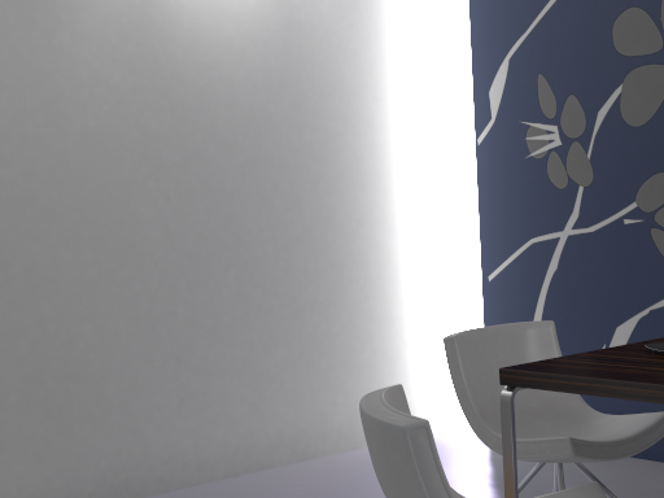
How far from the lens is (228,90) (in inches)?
215

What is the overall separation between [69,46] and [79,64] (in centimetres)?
9

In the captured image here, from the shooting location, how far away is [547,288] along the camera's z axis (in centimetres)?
571

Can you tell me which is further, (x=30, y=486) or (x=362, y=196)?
(x=362, y=196)

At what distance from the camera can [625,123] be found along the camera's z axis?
526cm

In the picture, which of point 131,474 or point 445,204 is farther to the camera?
point 445,204

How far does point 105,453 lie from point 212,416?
0.55 meters

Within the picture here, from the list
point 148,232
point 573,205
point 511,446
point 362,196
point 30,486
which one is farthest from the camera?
point 362,196

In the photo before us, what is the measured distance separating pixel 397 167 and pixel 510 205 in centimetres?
65

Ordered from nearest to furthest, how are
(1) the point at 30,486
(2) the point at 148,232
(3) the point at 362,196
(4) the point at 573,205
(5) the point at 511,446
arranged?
(5) the point at 511,446
(1) the point at 30,486
(2) the point at 148,232
(4) the point at 573,205
(3) the point at 362,196

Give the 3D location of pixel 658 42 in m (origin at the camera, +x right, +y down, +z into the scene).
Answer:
(1.47, -0.93, 5.09)

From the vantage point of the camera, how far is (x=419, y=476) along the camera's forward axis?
233 centimetres

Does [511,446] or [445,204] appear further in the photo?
[445,204]

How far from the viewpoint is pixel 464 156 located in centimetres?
642

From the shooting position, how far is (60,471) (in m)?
4.95

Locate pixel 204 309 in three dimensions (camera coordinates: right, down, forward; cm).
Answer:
(-59, 28, 538)

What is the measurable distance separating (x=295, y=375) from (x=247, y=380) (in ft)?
0.92

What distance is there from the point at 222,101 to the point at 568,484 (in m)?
2.35

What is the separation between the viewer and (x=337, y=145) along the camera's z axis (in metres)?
5.86

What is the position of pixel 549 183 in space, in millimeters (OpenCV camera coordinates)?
(1081, -326, 5659)

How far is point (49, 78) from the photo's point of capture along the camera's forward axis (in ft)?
16.1

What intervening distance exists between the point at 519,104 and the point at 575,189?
565 millimetres

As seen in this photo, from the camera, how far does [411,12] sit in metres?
6.17
